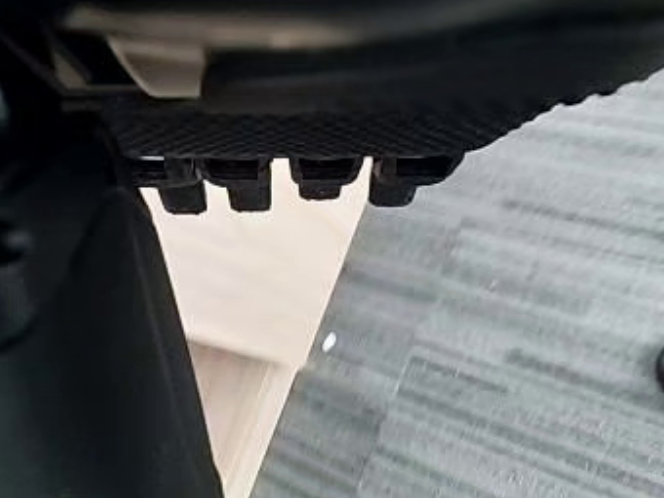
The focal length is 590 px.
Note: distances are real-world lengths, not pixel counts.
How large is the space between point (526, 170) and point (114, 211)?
61.3 cm

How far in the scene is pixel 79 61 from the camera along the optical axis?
58mm

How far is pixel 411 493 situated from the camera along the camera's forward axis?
1.897 ft

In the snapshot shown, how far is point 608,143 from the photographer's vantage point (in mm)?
612

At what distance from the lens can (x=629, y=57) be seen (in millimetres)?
62

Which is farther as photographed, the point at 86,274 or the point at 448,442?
the point at 448,442

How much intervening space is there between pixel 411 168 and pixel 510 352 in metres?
0.514

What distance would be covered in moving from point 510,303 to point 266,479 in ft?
1.078

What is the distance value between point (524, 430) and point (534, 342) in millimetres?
86

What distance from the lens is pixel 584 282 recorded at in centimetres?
58.0

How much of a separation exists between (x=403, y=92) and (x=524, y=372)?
0.556m

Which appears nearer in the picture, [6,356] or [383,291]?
[6,356]

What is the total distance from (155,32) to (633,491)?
1.925ft

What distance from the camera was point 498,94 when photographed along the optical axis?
6.8 cm

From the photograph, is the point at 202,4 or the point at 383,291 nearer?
the point at 202,4

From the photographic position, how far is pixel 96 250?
0.063 m

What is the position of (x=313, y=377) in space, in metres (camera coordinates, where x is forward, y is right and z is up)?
(0.652, -0.021, -0.145)

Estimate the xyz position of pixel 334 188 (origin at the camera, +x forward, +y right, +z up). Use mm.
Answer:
(119, 0, 12)

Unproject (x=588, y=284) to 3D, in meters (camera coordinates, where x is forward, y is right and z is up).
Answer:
(0.578, 0.245, -0.035)

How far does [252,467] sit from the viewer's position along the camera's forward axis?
2.098 feet

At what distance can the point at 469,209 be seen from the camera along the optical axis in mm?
644
